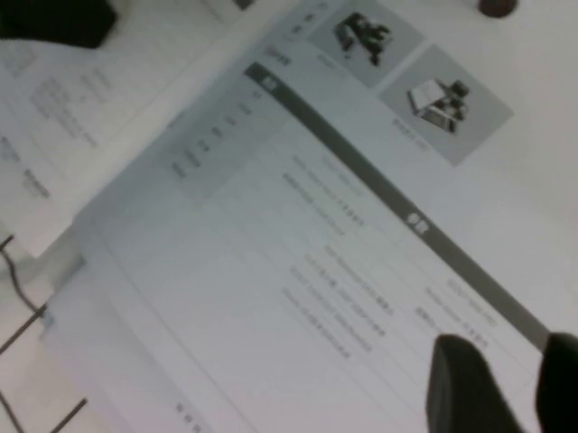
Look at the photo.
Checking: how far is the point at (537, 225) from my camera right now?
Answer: 0.215 m
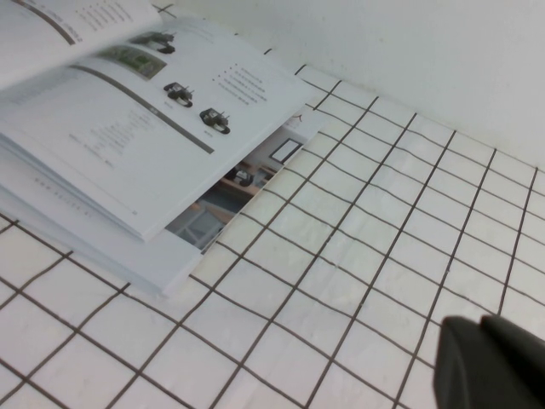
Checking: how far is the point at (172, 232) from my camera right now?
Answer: 0.390 m
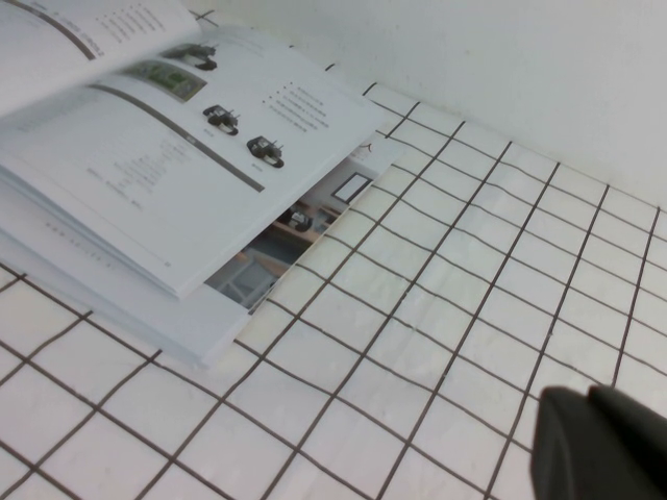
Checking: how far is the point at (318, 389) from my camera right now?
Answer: 0.365 m
